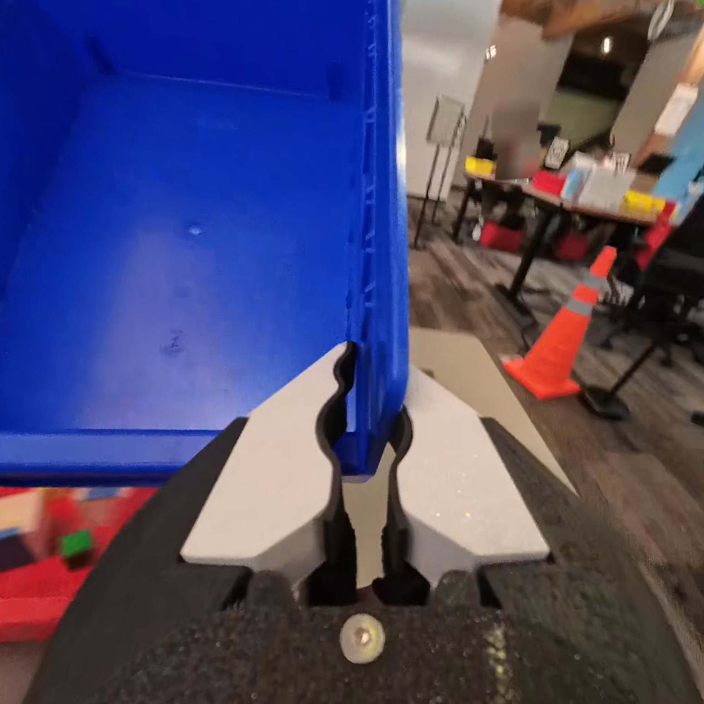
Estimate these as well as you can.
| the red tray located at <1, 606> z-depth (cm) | 22.1 |
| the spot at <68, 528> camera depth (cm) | 31.1 |
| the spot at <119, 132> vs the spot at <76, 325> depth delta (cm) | 5.9 |
